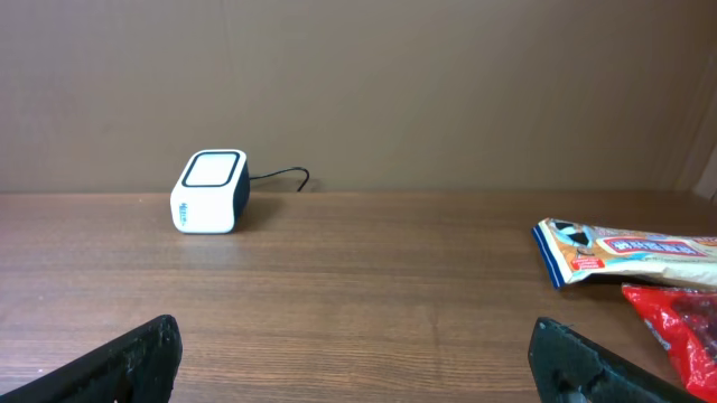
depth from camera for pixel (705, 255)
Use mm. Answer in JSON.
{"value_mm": 378}
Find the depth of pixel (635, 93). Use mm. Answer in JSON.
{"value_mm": 561}
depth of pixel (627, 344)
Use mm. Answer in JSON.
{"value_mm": 320}
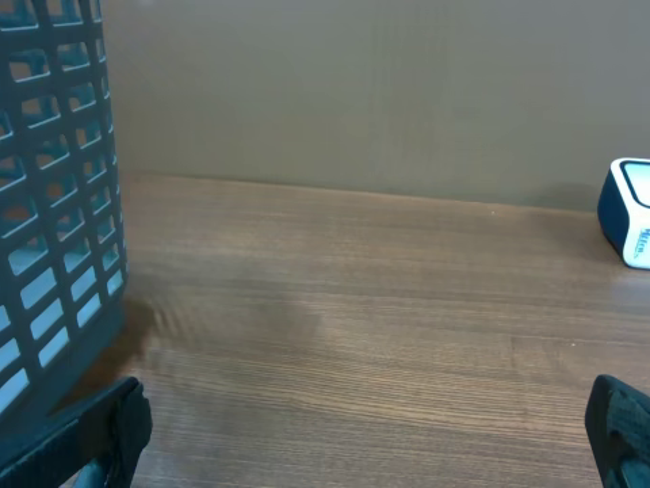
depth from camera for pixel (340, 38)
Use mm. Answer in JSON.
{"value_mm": 551}
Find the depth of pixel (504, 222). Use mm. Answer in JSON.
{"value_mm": 543}
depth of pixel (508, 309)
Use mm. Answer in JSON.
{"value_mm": 391}
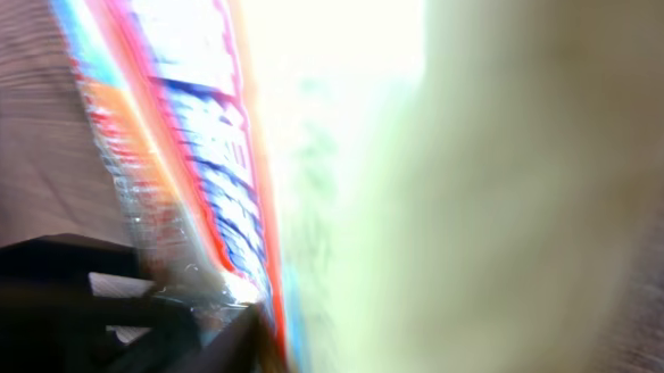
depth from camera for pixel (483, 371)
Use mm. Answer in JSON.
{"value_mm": 61}
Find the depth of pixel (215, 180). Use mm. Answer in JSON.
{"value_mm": 116}
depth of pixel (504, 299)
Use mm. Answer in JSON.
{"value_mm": 81}
